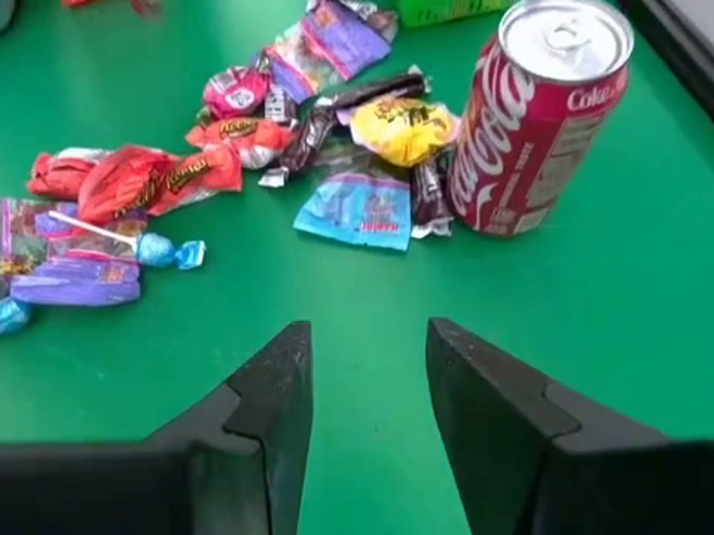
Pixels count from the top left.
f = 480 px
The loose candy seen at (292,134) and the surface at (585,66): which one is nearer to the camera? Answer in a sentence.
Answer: It's the surface at (585,66).
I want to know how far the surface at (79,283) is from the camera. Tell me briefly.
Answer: Approximately 269 millimeters.
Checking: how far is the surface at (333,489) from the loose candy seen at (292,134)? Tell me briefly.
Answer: Somewhere around 221 millimeters.
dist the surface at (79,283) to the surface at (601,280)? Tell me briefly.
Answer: 306 millimeters or so.
